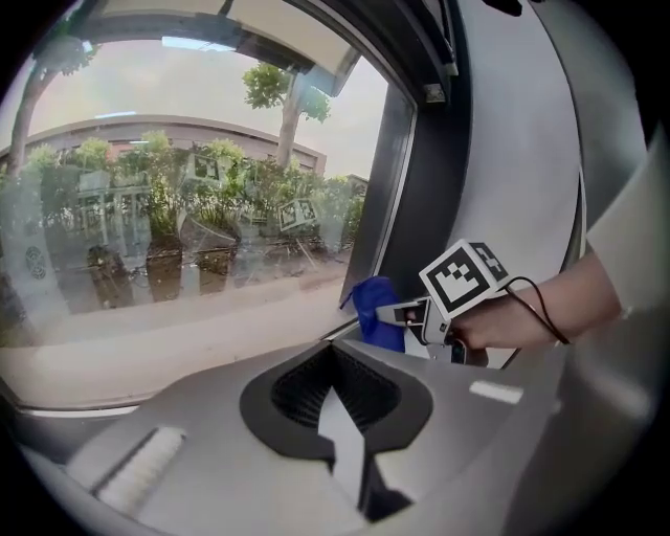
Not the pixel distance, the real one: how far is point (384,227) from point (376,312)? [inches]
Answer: 7.7
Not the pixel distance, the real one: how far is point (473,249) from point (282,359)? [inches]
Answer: 7.7
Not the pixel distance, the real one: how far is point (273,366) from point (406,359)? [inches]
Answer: 2.7
